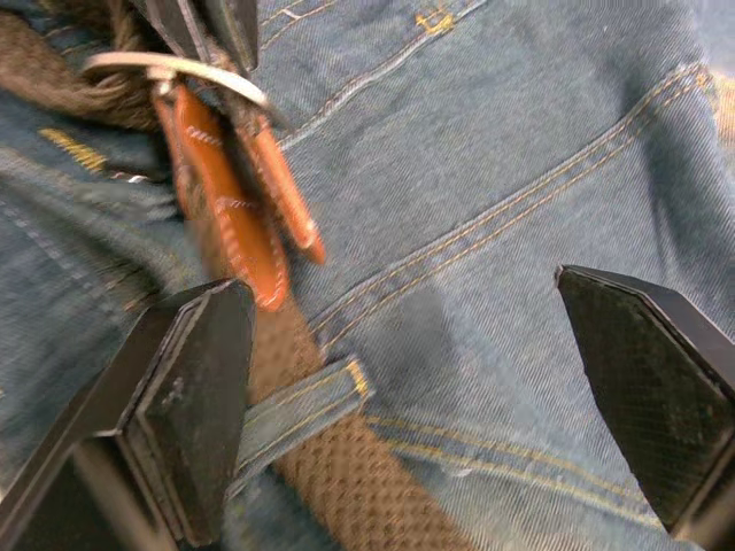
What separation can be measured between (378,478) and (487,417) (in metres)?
0.045

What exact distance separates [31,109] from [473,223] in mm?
143

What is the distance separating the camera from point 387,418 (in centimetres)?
12.6

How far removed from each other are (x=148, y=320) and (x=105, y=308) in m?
0.057

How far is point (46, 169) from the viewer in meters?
0.114

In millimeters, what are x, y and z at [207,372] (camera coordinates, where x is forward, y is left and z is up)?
(71, 25, -16)

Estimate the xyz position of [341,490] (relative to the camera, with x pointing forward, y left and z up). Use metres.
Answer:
(0.104, 0.006, -0.051)

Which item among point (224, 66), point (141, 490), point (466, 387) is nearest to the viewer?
point (141, 490)

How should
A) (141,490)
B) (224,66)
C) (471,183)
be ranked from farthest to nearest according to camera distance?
(471,183)
(224,66)
(141,490)

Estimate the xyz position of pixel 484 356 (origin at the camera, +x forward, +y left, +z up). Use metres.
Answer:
(0.146, -0.038, -0.028)

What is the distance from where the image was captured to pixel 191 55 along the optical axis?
0.095m

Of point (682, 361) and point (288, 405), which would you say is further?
point (288, 405)

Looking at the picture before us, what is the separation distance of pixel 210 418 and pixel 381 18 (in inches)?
6.93

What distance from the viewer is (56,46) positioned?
0.131 meters

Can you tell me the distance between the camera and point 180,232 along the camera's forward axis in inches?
4.40

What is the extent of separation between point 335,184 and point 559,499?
12.4 centimetres

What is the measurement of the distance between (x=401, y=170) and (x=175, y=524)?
136 mm

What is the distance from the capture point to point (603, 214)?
18.4 centimetres

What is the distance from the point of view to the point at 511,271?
16.4 cm

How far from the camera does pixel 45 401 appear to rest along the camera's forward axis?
11.0cm

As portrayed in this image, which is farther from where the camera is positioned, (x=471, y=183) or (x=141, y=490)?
(x=471, y=183)

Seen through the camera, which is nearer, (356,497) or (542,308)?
(356,497)

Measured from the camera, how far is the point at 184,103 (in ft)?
0.313
